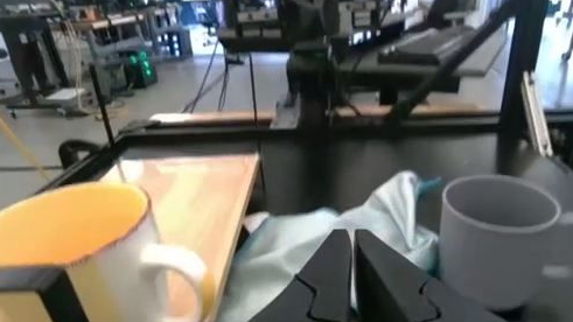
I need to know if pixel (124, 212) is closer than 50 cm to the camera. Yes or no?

yes

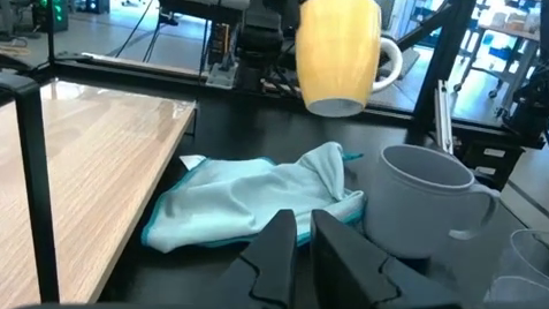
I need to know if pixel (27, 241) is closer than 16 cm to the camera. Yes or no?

no

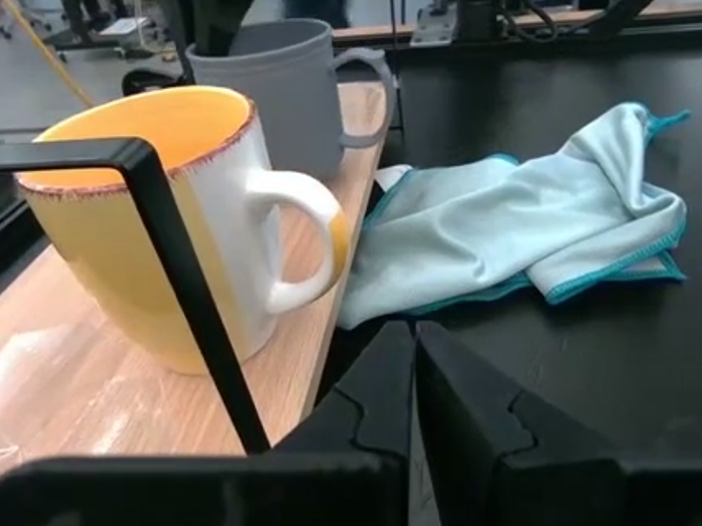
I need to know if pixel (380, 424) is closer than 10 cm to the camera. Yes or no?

yes

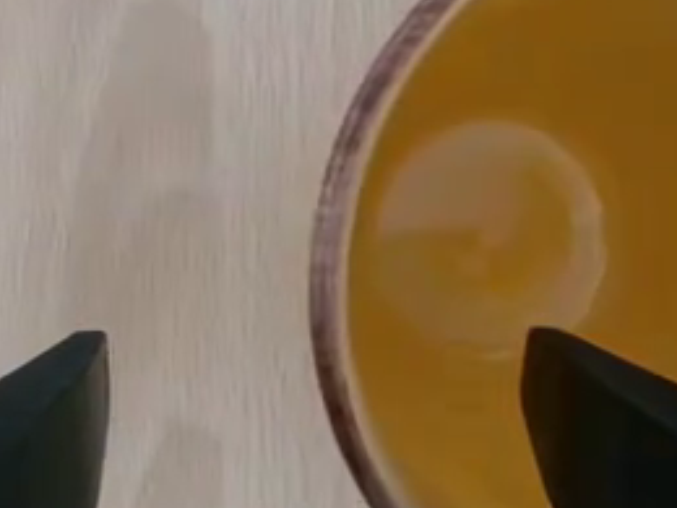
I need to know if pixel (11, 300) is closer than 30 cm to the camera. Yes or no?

yes

